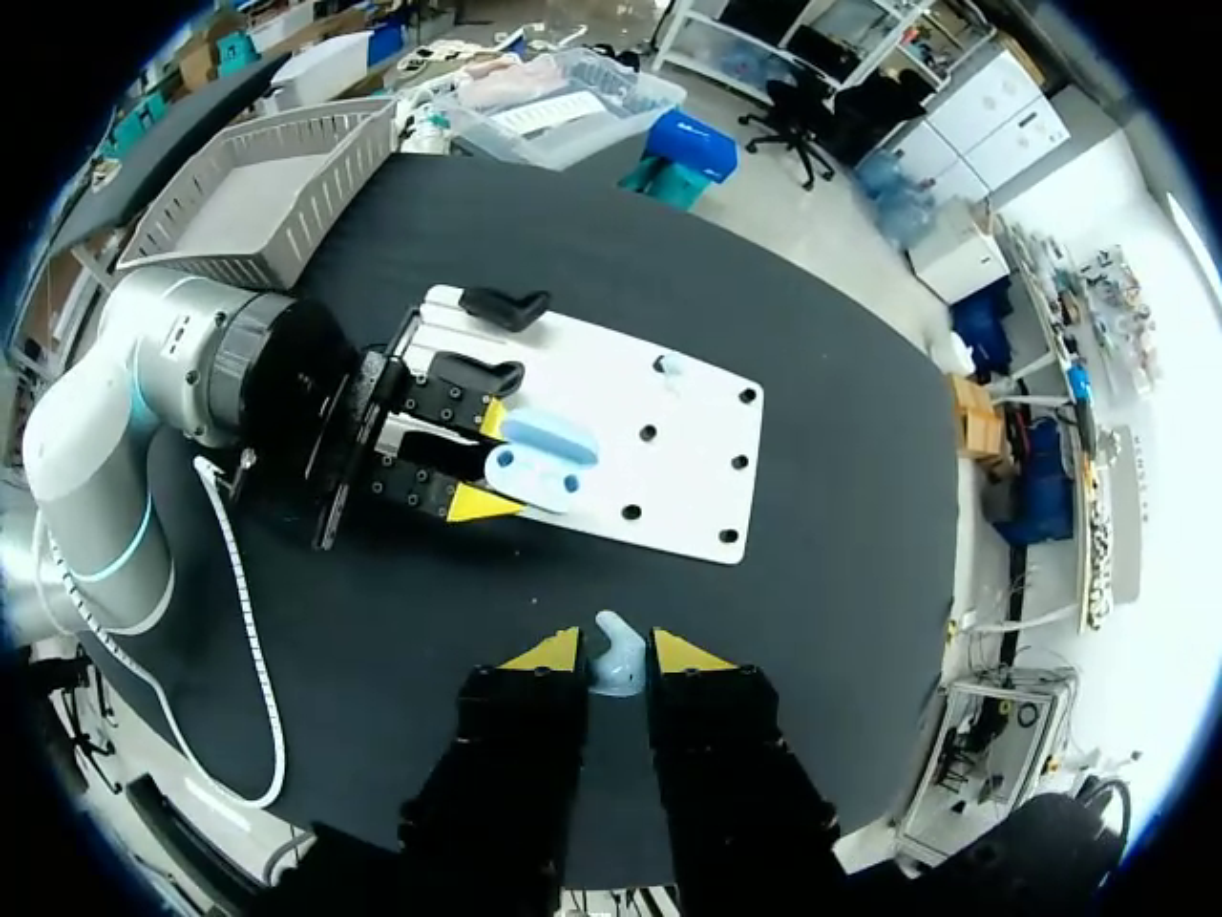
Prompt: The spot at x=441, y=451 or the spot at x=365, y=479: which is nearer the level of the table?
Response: The spot at x=441, y=451

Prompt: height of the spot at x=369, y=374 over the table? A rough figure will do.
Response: Approximately 101 millimetres

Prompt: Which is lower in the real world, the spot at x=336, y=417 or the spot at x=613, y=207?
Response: The spot at x=613, y=207

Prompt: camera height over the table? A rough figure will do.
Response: Approximately 286 millimetres

